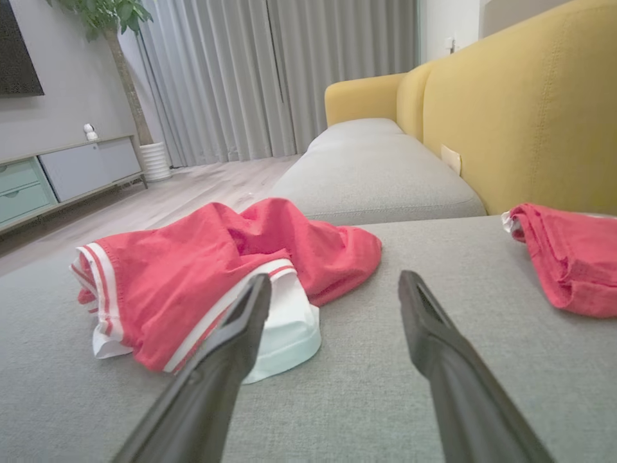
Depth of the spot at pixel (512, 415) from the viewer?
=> Approximately 6 centimeters.
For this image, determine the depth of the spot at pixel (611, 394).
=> Approximately 17 centimeters.
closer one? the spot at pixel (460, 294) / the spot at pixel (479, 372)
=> The spot at pixel (479, 372).
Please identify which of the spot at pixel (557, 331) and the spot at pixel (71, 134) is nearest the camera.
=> The spot at pixel (557, 331).
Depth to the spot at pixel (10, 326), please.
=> Approximately 36 centimeters.
